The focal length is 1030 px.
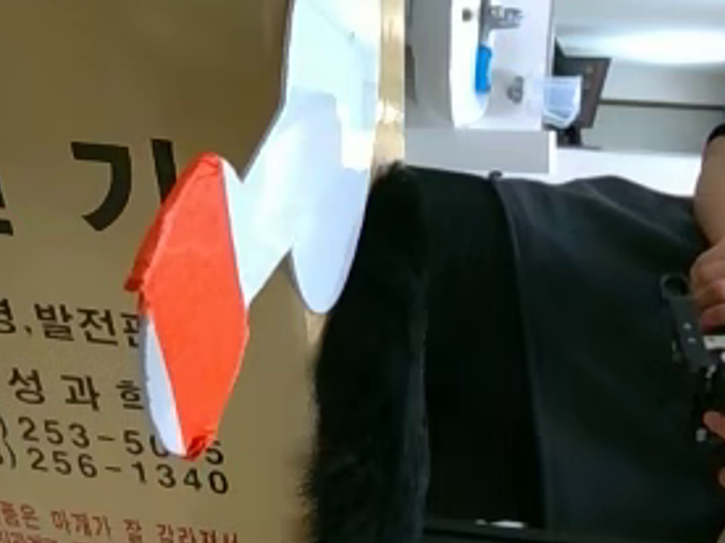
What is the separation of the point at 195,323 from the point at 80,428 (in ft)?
0.327

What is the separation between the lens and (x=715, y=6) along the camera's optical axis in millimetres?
2871

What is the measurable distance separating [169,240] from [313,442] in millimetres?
93

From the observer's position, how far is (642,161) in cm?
288.1

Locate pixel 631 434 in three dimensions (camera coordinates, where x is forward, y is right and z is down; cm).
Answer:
(98.9, 26.0, 15.7)

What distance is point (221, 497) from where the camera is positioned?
0.199m

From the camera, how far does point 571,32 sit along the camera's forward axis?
3044 mm

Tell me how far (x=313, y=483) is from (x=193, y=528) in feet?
0.104

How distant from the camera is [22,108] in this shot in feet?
0.504

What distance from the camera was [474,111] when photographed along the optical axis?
2615mm

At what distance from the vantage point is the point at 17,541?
22.2 centimetres

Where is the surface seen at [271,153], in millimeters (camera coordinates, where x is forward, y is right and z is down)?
(133, -12, -15)

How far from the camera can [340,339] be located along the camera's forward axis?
0.594 feet

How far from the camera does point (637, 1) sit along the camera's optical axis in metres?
2.902

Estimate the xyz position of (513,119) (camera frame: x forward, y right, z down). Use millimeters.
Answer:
(2710, 403, -406)
